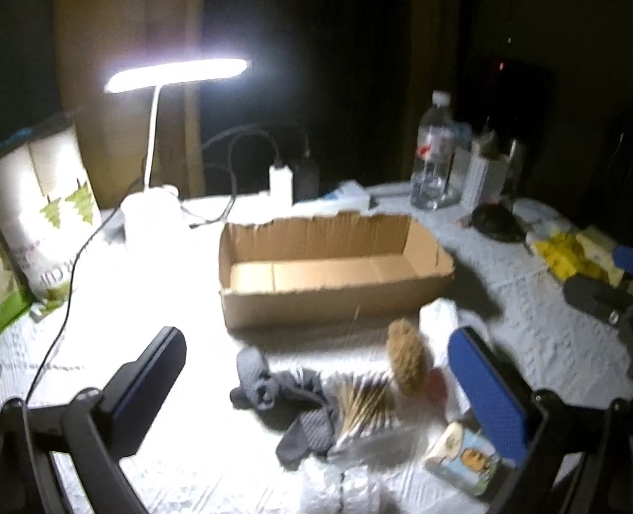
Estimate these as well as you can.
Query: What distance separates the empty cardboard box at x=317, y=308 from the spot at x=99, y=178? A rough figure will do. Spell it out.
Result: Forty-eight centimetres.
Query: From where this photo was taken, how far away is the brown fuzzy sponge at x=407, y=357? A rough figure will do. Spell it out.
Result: Twenty-five centimetres.
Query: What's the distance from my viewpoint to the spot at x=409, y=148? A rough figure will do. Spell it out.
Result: One hundred eleven centimetres.
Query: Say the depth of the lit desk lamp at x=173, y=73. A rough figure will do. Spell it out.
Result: Twenty-four centimetres.
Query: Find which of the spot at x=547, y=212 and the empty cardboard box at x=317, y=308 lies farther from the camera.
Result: The spot at x=547, y=212.
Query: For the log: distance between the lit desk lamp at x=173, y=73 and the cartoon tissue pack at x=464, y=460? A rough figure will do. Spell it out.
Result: Forty-three centimetres.
